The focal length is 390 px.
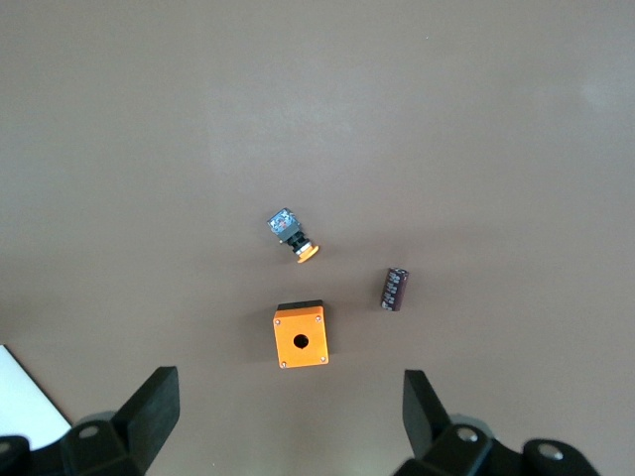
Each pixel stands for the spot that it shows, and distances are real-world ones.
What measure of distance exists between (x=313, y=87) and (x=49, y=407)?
2.198ft

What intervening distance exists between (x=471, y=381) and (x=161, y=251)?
0.545 m

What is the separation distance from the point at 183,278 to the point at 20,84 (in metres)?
0.366

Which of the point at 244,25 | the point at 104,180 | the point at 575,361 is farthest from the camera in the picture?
the point at 575,361

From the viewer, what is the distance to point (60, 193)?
0.582m

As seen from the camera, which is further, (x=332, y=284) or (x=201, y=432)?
(x=201, y=432)

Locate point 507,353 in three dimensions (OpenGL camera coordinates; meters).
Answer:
(0.307, -0.187, -0.623)

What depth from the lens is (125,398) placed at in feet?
2.099

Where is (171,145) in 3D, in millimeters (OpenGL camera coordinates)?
(-221, 140, -569)

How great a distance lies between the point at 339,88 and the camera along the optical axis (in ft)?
1.817

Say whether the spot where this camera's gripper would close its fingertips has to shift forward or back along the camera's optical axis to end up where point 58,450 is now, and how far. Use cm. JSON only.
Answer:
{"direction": "back", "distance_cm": 6.1}

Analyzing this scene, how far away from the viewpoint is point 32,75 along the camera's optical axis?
1.814 feet

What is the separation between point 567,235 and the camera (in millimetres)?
589

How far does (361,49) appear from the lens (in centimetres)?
54.5

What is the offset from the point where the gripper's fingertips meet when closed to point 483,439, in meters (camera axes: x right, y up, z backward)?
(0.055, 0.006, 0.061)

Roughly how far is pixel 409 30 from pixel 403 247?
31.4 cm

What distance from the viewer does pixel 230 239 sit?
1.944 feet

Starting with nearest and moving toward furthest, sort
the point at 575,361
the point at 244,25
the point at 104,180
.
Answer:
1. the point at 244,25
2. the point at 104,180
3. the point at 575,361

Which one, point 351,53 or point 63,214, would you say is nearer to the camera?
point 351,53

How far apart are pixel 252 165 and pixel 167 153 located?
129 millimetres

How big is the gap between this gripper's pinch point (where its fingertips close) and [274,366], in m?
0.492

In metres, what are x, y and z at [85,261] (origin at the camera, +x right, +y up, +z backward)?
(-0.369, -0.034, -0.600)

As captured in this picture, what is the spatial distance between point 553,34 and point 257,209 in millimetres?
494

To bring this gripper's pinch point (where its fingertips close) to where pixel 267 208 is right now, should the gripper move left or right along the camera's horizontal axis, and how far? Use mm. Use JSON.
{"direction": "left", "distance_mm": 69}

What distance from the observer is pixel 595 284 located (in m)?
0.603

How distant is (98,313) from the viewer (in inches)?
24.20

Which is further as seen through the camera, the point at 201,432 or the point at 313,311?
the point at 201,432
